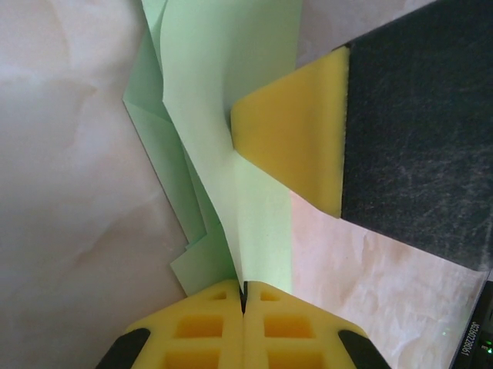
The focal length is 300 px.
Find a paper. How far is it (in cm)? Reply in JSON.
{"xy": [206, 264], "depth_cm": 8.9}
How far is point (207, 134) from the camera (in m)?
0.084
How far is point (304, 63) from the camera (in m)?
0.117
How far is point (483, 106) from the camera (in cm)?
5.1
